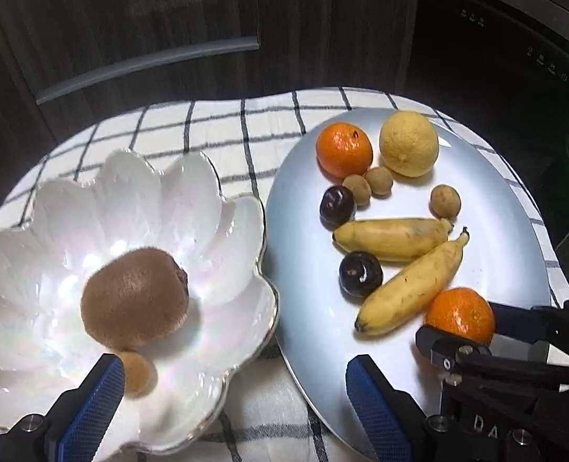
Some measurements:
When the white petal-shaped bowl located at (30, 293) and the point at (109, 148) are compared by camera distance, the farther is the point at (109, 148).
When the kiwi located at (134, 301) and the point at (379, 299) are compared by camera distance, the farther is the point at (379, 299).
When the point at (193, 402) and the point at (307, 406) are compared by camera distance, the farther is the point at (307, 406).
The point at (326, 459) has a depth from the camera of 14.0cm.
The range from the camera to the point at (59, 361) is 15.5cm.
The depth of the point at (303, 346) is 16.6cm.
